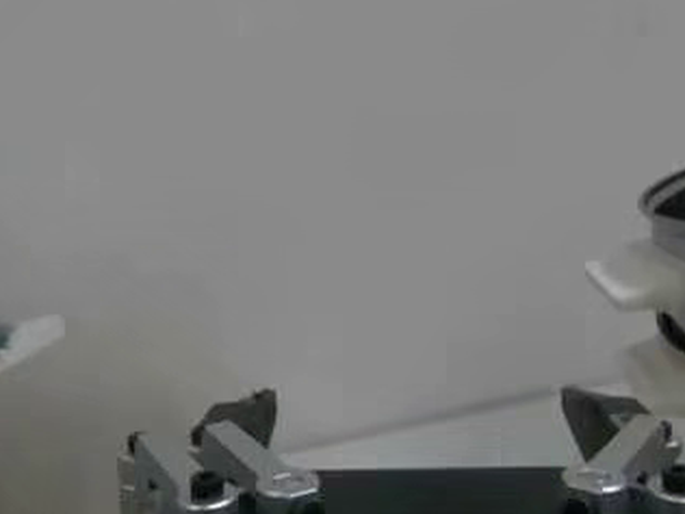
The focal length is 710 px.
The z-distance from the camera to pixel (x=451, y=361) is 71.4 centimeters.
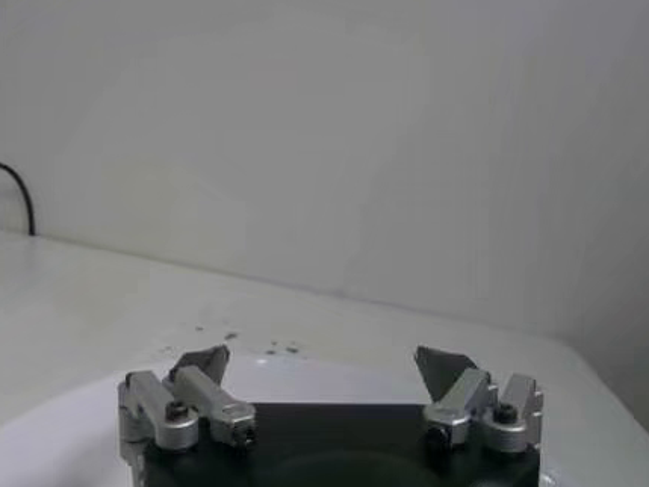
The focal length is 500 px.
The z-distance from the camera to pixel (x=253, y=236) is 56.1 centimeters.
